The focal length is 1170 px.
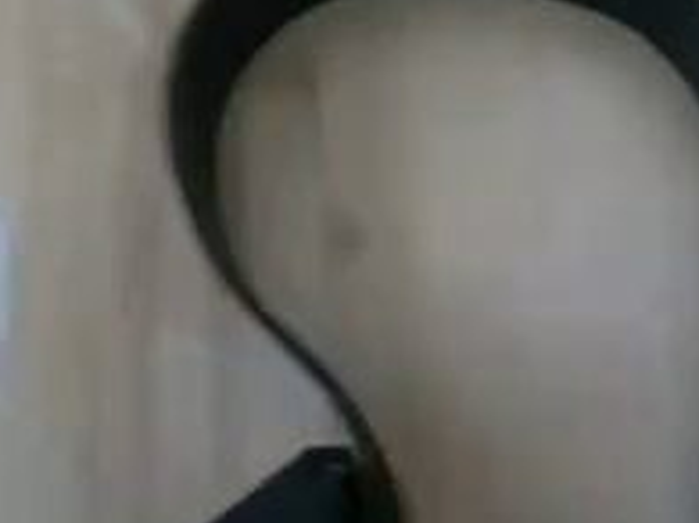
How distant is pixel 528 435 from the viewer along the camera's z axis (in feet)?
0.329

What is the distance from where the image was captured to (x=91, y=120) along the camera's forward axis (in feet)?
0.350

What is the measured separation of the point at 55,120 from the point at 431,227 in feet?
0.112

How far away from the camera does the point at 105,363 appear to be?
0.339ft

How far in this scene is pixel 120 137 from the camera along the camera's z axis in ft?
0.348

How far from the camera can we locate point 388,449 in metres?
0.101

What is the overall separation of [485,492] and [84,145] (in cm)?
4.6

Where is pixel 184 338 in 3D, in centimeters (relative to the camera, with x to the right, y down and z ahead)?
(-1.4, 0.7, 10.3)

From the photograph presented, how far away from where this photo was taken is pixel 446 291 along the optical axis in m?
0.103

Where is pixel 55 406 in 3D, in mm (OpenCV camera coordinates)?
(-25, 13, 103)

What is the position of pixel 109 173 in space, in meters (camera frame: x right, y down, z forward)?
(-0.020, -0.008, 0.106)

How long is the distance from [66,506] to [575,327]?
0.046 meters

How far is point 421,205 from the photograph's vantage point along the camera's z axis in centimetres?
10.4

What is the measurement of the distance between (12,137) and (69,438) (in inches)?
1.05

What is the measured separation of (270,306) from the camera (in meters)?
0.104

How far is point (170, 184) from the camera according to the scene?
0.345 ft

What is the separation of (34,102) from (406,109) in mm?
33

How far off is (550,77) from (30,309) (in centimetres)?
5.0
